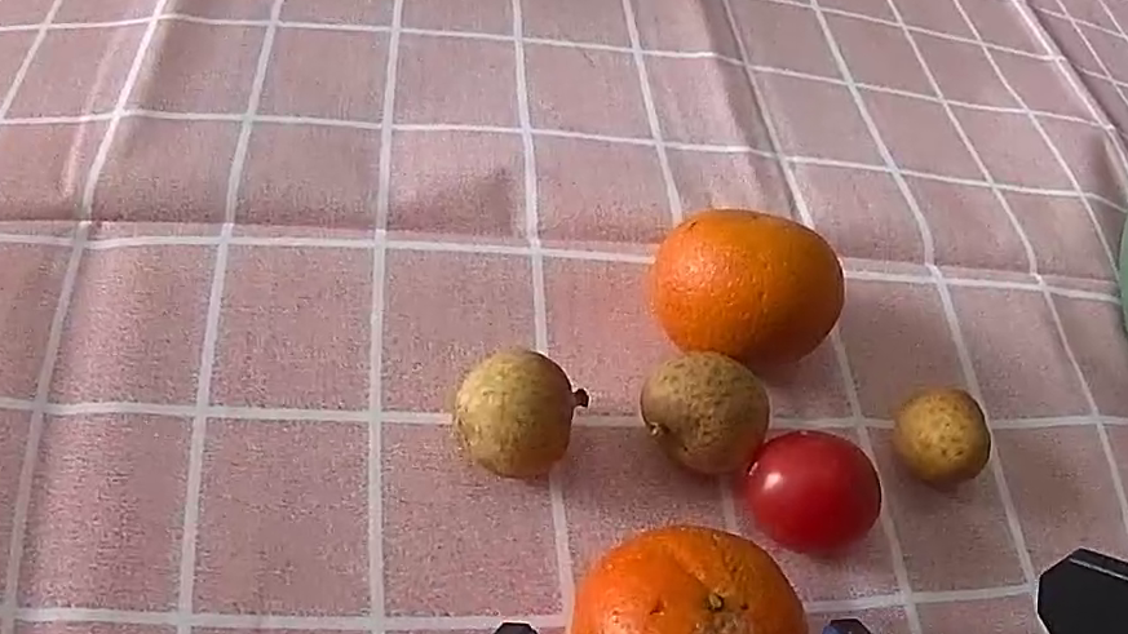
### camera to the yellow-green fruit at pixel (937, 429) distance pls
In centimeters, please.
Depth: 21.6 cm.

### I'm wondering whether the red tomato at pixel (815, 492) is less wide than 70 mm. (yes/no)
Yes

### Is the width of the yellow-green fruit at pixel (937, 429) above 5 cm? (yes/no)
No

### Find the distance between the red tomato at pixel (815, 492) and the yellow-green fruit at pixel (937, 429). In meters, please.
It comes to 0.039 m.

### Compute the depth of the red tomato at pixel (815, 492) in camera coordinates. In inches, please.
7.7 in.

